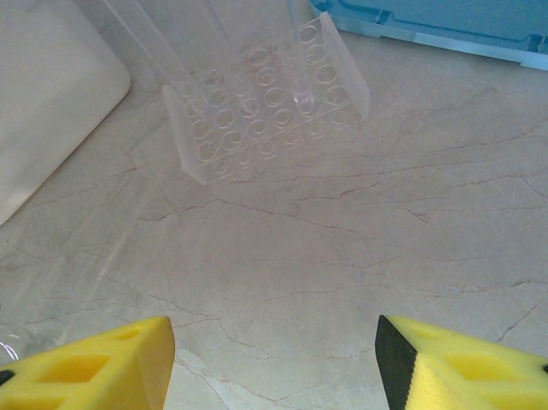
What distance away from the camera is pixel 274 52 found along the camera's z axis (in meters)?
0.28

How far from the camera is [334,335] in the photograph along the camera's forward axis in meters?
0.21

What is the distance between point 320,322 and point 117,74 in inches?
9.96

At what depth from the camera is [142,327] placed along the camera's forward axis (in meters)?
0.08

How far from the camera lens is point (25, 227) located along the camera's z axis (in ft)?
0.94

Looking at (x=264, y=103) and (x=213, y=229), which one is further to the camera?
(x=264, y=103)

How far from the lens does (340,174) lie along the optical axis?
0.782ft

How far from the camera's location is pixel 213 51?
0.972 ft

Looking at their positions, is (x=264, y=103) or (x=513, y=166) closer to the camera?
(x=513, y=166)

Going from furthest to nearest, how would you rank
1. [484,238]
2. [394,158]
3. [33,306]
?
1. [33,306]
2. [394,158]
3. [484,238]

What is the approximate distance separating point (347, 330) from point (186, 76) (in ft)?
0.79

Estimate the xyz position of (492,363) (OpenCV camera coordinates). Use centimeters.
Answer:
(4.4, 3.2, 6.8)

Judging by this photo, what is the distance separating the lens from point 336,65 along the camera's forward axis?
0.768 ft

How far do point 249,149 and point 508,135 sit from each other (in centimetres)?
17.7

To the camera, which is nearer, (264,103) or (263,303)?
(263,303)

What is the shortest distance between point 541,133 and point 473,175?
0.167 feet

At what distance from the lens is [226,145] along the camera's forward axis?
0.865 ft

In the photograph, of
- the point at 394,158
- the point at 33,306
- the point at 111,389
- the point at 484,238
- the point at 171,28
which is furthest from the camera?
the point at 171,28

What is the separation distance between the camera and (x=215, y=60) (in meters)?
0.29

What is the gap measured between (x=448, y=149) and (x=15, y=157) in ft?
1.04

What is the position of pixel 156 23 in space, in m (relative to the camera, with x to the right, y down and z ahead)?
(-0.115, -0.177, 0.325)

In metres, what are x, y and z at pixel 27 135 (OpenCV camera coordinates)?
(-0.186, -0.052, 0.250)

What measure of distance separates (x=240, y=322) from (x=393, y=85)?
20.2 centimetres
